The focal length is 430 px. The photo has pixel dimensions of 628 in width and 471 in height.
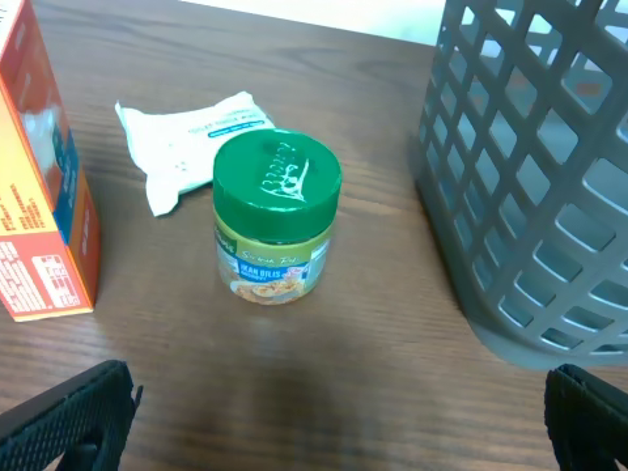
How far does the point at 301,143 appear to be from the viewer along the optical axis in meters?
0.233

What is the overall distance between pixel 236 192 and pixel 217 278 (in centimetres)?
8.4

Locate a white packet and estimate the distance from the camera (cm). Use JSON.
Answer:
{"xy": [186, 131], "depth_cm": 30.1}

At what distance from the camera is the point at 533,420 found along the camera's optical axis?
22.7 centimetres

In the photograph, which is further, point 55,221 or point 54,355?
point 54,355

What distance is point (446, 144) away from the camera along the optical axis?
27.5 cm

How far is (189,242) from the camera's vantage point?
0.284m

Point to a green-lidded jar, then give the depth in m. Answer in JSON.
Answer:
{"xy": [274, 216], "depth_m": 0.200}

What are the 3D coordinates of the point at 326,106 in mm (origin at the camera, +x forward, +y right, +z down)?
(421, 13, -127)

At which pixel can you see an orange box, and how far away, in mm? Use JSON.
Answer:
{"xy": [9, 185], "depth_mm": 173}

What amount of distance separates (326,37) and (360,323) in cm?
41.2

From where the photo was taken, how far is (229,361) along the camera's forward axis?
9.12 inches

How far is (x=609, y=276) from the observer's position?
0.549 ft

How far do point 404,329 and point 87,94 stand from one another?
13.21 inches

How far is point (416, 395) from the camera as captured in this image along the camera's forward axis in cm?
23.0

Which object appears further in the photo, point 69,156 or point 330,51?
point 330,51

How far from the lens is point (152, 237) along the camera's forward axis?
283mm

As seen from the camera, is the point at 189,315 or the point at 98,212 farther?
the point at 98,212

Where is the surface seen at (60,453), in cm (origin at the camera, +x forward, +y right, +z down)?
(7.7, -4.4, 3.8)

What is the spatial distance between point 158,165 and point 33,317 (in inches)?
4.53
